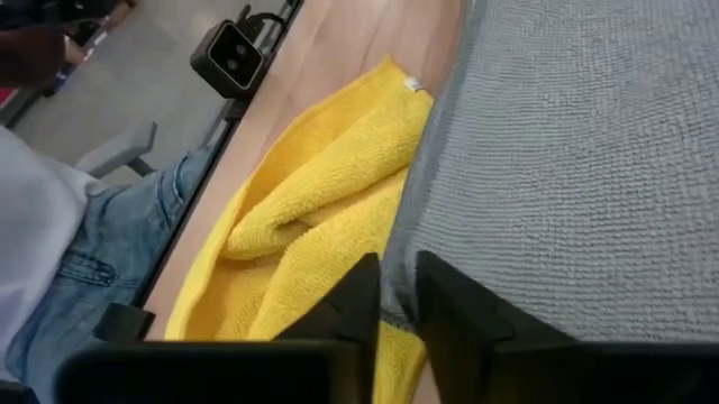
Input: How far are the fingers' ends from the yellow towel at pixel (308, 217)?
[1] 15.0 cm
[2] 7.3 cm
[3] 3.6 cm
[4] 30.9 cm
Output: [2]
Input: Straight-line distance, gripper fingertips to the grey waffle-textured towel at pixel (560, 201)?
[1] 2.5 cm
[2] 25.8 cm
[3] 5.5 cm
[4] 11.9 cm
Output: [3]
